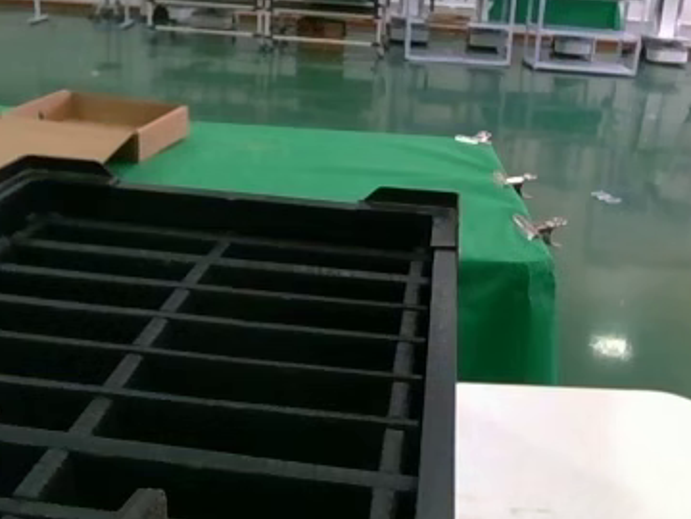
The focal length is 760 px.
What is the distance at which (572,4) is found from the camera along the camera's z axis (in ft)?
17.60

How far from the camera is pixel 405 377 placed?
0.39 m

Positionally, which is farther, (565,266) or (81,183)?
(565,266)

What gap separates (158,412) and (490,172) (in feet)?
3.20

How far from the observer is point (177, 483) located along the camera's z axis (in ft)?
1.08

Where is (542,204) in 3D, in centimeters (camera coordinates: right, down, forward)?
(87.9, -24.5, 331.2)

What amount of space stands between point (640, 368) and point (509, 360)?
1.40 m

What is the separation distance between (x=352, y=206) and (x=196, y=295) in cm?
13.2

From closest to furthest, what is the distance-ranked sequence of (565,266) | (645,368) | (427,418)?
(427,418), (645,368), (565,266)

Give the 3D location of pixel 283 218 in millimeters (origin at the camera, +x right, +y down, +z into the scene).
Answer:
(-45, -30, 547)

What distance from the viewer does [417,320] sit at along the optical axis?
45.1cm

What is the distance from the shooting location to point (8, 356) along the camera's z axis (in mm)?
411

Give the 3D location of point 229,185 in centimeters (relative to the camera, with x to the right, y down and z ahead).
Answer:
(-17.0, -11.0, 111.4)

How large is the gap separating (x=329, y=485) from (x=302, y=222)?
26.1 cm

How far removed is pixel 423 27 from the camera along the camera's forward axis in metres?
5.78

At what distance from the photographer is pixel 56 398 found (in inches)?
14.59

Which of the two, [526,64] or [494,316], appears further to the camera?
[526,64]

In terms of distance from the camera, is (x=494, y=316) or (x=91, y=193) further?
(x=494, y=316)

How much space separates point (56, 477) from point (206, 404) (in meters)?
0.07

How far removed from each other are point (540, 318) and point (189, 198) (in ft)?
1.66

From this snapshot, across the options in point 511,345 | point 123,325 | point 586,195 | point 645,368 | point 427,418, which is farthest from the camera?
point 586,195

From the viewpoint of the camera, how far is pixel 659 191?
3.57 meters

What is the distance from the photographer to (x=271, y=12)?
577.6 centimetres
